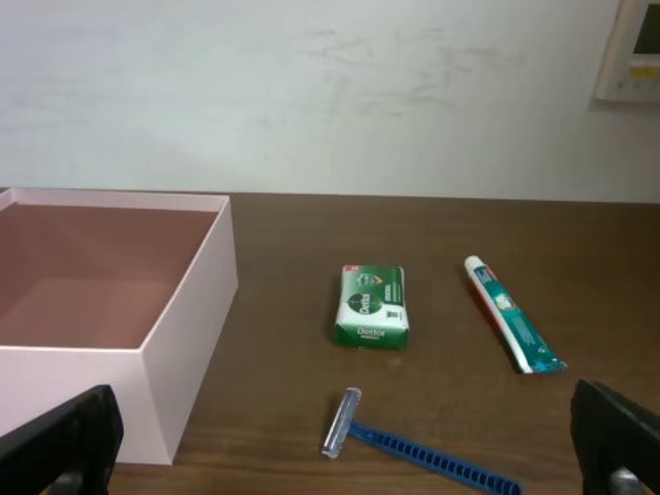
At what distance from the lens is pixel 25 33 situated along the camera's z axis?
53.4 centimetres

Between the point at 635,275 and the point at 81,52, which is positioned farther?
the point at 81,52

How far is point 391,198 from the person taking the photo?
0.621 meters

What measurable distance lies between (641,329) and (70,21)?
686 mm

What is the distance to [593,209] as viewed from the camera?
1.981 feet

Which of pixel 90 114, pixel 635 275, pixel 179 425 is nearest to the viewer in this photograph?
pixel 179 425

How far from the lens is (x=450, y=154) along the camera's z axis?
0.597 meters

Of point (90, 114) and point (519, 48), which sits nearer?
point (519, 48)

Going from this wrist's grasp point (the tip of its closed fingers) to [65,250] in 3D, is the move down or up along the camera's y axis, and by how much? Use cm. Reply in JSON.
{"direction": "up", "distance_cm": 3.1}

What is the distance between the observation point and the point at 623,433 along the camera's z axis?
76 millimetres

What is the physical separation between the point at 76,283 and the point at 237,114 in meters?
0.284

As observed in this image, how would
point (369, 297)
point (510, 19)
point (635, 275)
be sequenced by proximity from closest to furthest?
point (369, 297)
point (635, 275)
point (510, 19)

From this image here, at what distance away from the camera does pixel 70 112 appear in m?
0.582

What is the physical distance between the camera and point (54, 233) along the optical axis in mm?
405

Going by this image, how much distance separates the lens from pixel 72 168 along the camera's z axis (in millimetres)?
623

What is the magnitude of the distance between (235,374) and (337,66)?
15.32 inches

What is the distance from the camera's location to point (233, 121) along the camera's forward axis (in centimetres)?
58.3

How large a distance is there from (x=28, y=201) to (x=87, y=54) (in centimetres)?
25.3

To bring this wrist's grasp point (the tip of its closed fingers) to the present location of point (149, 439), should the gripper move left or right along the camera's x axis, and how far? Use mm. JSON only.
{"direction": "left", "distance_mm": 102}

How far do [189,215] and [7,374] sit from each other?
0.191m

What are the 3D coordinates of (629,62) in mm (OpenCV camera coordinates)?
(356, -220, 520)

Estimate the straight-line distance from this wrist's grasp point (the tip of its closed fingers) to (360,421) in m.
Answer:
0.216

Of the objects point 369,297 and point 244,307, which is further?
point 244,307

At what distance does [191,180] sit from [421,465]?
0.494 m

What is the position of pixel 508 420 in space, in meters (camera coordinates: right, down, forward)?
(0.120, 0.116, 0.298)

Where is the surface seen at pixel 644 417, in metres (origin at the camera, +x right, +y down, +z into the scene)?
(0.053, 0.029, 0.075)

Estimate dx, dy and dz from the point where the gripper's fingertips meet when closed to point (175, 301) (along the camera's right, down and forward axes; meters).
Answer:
(-0.090, -0.003, 0.165)
